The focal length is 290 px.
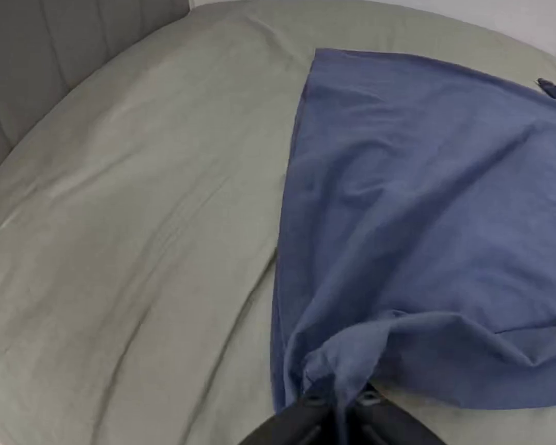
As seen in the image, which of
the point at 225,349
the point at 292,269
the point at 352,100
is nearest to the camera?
the point at 225,349

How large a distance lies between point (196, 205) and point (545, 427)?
275 millimetres

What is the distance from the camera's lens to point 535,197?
19.0 centimetres

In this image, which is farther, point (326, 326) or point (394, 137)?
point (394, 137)

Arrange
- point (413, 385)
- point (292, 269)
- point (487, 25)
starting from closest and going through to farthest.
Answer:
point (413, 385) < point (292, 269) < point (487, 25)

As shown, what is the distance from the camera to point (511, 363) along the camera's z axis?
0.368 ft

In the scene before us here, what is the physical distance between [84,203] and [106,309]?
0.11 metres

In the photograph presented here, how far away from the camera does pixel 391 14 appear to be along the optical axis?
0.64 m

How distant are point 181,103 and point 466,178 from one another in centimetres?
30.5

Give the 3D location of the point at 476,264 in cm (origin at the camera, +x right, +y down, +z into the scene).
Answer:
(12.3, 2.4, 15.3)

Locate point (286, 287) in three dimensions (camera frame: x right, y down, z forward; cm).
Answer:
(0.4, 3.6, 16.1)

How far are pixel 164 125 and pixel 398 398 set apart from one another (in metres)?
0.31

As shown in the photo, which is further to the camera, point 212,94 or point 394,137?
point 212,94

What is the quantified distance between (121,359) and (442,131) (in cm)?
31.7

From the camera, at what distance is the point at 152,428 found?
0.12 meters

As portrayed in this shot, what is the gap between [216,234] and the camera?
0.19m

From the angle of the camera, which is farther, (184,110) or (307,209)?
(184,110)

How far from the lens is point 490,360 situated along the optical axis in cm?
11.7

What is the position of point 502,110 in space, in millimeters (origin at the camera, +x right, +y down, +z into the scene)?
(270, -153, 281)

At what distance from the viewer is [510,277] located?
0.14 m

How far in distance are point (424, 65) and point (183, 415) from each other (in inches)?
18.60

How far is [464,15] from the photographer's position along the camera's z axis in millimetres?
720

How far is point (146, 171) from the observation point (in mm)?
243
